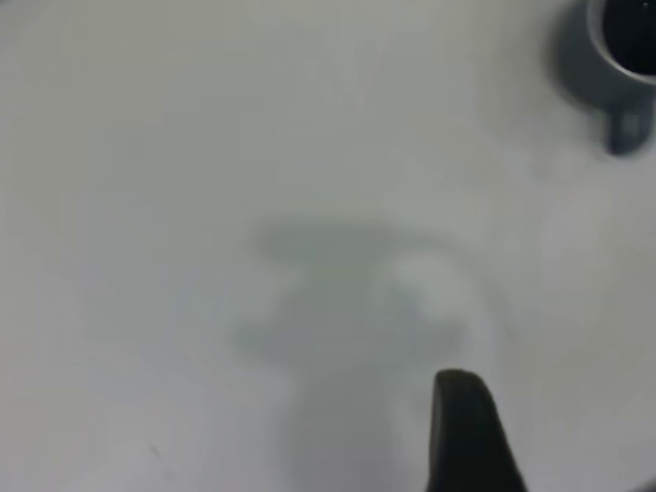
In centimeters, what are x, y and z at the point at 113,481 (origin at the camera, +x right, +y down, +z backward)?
(-16.7, 18.4, -56.7)

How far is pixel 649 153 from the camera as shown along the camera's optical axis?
533 millimetres

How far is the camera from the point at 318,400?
554 mm

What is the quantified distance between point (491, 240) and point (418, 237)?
0.178 feet

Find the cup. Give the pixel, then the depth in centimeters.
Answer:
(635, 34), 48.9 centimeters

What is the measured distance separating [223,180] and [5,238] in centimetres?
17.9

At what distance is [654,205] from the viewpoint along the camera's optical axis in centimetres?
53.3

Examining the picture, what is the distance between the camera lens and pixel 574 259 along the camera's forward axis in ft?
1.765

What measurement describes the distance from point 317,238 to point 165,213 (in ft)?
0.393

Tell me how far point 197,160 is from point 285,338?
0.153 meters

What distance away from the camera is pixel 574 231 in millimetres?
538

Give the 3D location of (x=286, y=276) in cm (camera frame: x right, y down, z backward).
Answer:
(-3.2, 2.4, -55.6)

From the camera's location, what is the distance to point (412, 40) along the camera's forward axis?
546 mm

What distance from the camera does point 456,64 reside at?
54.4 centimetres

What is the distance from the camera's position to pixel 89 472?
0.568 metres
